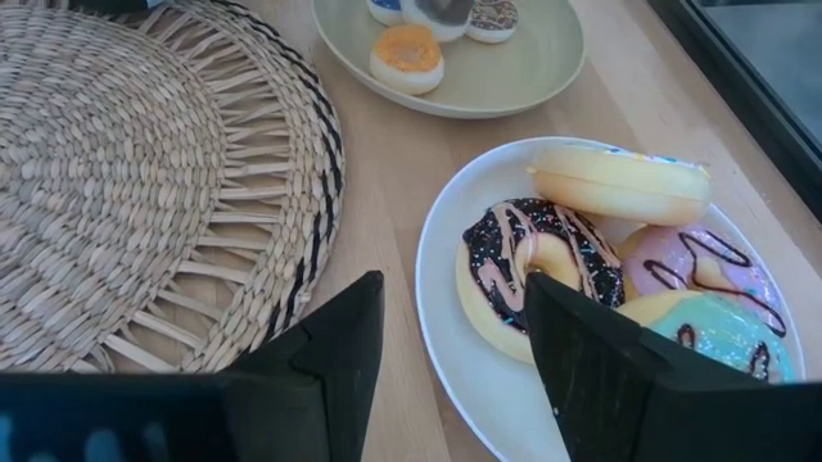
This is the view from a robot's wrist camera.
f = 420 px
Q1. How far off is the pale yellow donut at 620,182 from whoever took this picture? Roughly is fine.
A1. The camera is 18 centimeters from the pale yellow donut at 620,182.

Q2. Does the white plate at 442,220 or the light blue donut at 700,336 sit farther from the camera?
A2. Probably the white plate.

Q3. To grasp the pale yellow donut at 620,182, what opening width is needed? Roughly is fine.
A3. Best guess: 3 centimeters.

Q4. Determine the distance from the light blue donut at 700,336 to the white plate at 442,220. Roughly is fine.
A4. Looks like 12 centimeters.

